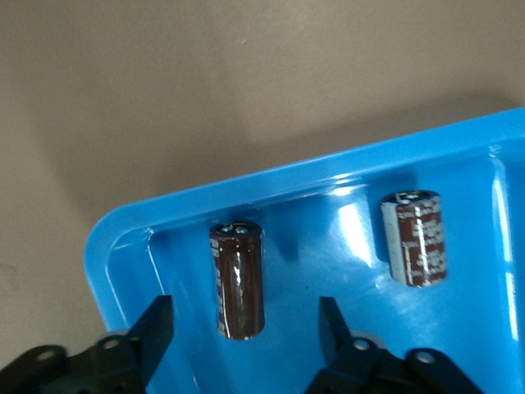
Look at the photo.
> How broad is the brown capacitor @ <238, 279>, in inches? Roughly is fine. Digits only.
1
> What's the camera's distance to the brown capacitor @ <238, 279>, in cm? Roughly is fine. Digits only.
17
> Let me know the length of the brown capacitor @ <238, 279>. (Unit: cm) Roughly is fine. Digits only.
6
